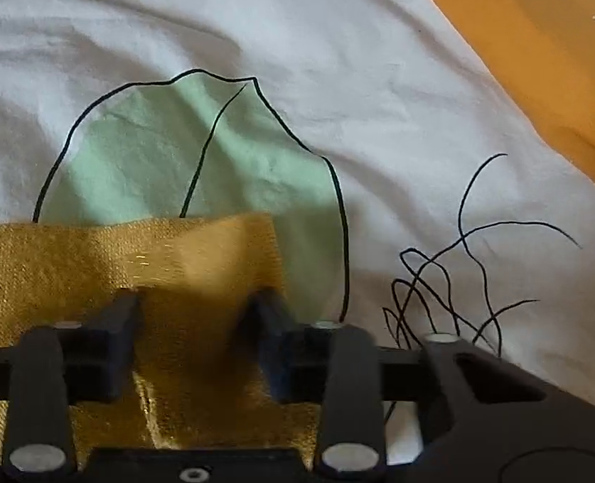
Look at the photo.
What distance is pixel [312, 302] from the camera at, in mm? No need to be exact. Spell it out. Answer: One hundred sixty-seven millimetres.
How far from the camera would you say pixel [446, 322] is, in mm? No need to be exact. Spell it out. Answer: One hundred seventy-two millimetres.
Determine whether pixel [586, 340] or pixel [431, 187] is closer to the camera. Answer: Pixel [586, 340].
